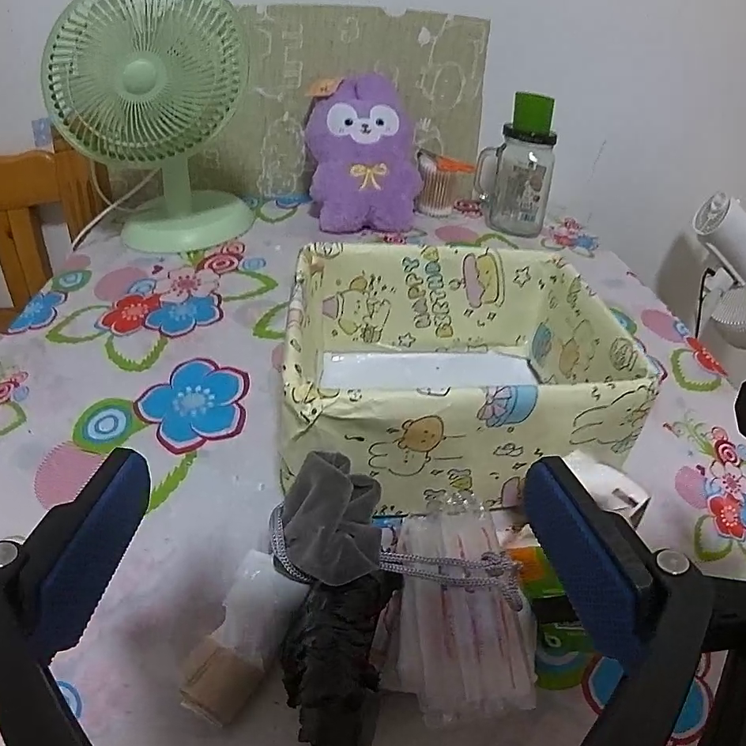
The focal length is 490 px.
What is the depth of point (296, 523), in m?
0.191
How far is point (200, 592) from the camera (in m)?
0.218
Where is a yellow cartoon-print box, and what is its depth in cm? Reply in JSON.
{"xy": [589, 388], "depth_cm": 20.9}
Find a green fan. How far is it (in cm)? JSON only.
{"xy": [146, 60], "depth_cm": 38.6}
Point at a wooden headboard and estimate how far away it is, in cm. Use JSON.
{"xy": [1, 192], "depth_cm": 62.5}
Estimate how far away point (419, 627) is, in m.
0.175
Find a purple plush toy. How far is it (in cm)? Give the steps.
Location: (366, 181)
Edge pixels: (315, 159), (413, 150)
Size in pixels = √((413 - 315)² + (159 - 150)²) = 98 px
Physical size ≈ 12.4 cm
Distance = focal length · physical size / size in pixels = 490 · 12.4 / 98 = 62.0 cm
